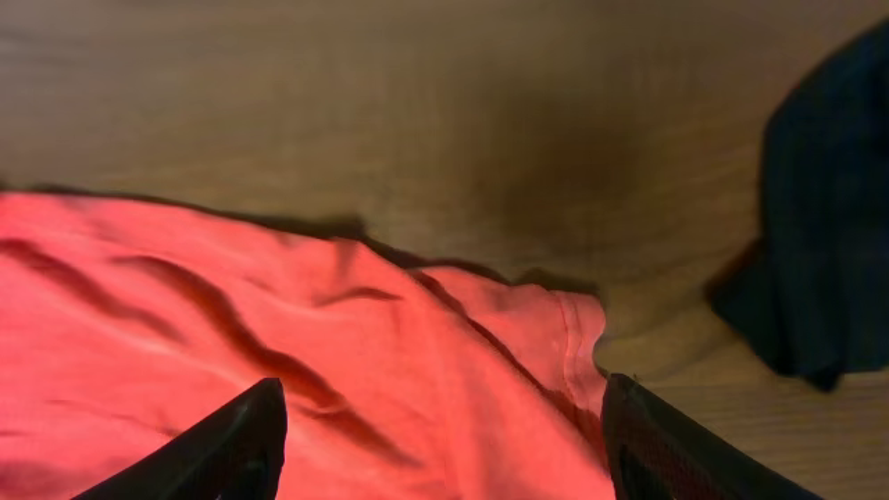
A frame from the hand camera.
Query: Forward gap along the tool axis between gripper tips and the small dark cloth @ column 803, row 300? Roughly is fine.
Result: 0.09 metres in the pointing direction.
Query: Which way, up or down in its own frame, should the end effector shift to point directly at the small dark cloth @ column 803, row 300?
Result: The gripper should go down.
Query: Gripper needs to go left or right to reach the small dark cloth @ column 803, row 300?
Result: Right, as far as I can tell.
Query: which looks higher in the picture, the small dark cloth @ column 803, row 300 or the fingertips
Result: The small dark cloth @ column 803, row 300 is higher in the picture.
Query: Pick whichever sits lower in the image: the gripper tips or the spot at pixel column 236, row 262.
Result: In the image, the gripper tips appear lower than the spot at pixel column 236, row 262.
